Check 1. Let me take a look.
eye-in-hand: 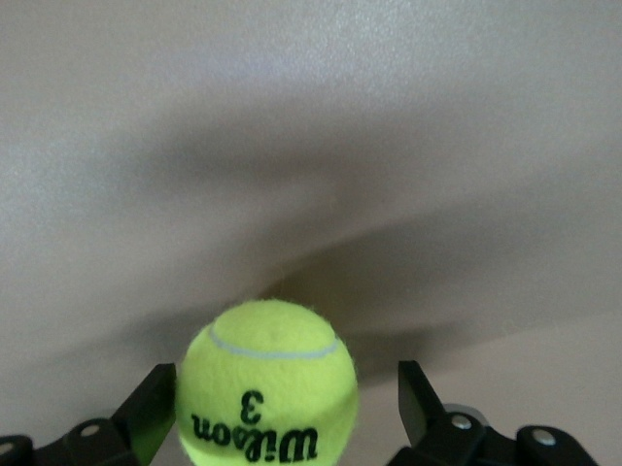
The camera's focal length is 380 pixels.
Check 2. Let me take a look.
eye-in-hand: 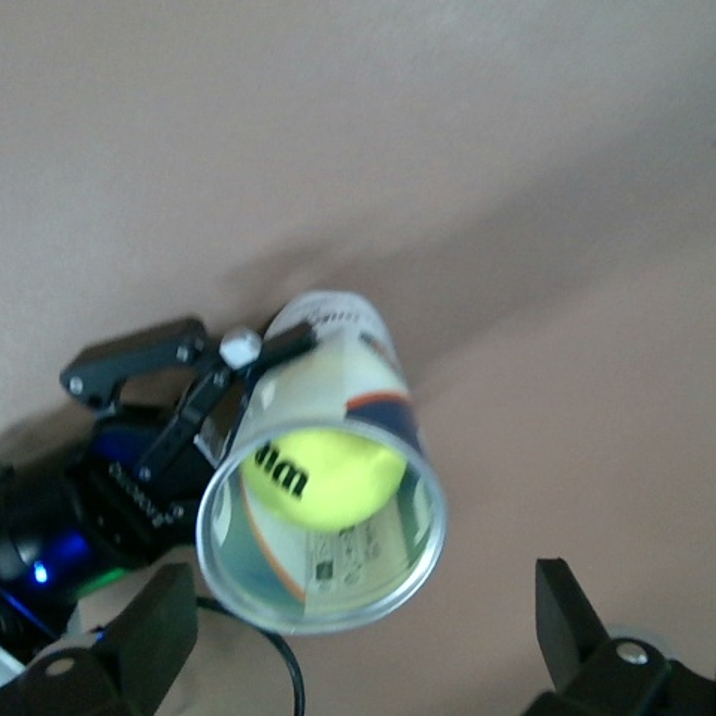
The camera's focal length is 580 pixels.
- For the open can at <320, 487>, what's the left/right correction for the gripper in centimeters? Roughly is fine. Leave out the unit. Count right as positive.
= -2
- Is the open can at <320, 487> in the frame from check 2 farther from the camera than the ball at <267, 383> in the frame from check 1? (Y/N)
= Y
